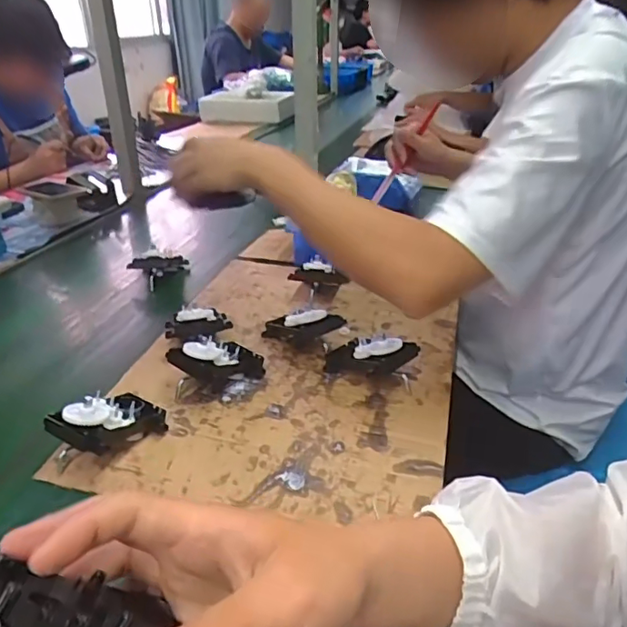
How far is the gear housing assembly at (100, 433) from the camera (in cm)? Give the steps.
Edges: (59, 439), (156, 406)
Real size ≈ 10.2 cm
Size in pixels = √((156 - 59)² + (439 - 406)²) = 102 px
Focal length ≈ 530 px
Depth = focal length × real size / size in pixels = 530 × 10.2 / 102 = 53.0 cm
